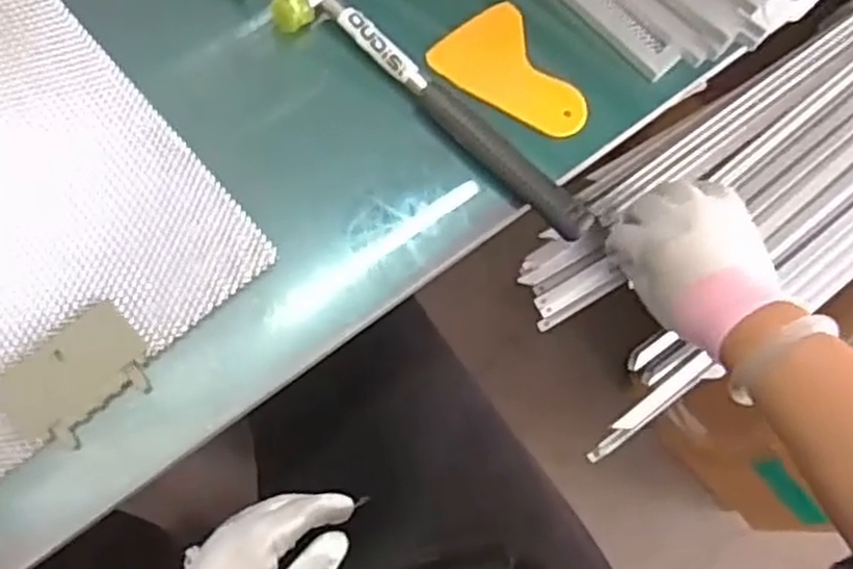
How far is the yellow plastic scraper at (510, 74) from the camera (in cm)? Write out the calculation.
Edges: (475, 15), (568, 138)
Actual span ≈ 10.1 cm
Span in pixels = √((568 − 475)² + (138 − 15)²) = 154 px
Focal length ≈ 790 px
Distance = focal length × actual span ÷ span in pixels = 790 × 10.1 ÷ 154 = 51.8 cm
